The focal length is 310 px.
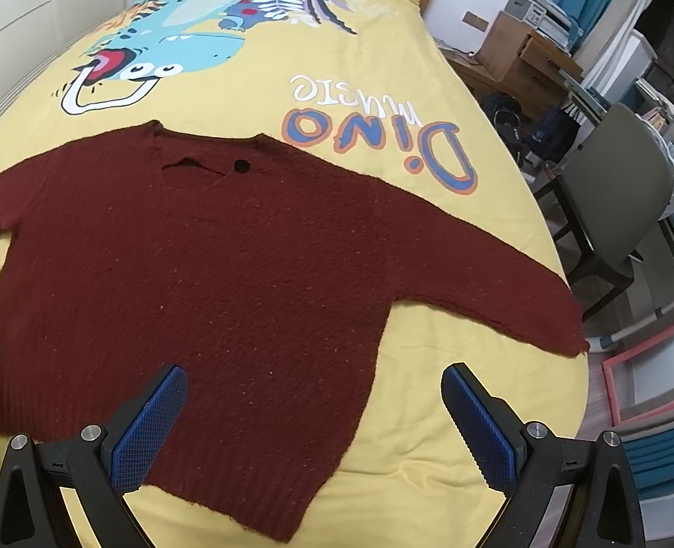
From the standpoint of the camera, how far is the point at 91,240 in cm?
28.3

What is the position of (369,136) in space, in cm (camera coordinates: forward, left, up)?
(48.5, -5.7, 23.6)

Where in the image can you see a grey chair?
(619, 205)

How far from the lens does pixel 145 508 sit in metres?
0.18

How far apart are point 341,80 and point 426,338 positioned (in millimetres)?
576

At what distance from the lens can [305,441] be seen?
0.841 feet

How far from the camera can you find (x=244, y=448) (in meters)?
0.24

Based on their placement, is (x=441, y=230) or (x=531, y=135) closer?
(x=441, y=230)

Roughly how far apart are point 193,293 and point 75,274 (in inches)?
6.32

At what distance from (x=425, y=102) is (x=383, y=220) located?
46.1cm

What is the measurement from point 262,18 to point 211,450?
1.19 m

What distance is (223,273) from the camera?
30.9 cm

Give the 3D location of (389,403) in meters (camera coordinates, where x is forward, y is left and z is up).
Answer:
(0.296, -0.056, -0.134)

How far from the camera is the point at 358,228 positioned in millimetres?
366

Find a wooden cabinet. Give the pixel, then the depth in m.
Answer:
(520,57), 1.153 m

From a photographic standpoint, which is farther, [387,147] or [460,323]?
[387,147]

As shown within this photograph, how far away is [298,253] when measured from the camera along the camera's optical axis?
0.34 metres

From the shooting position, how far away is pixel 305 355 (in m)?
0.29

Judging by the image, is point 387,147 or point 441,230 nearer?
point 441,230
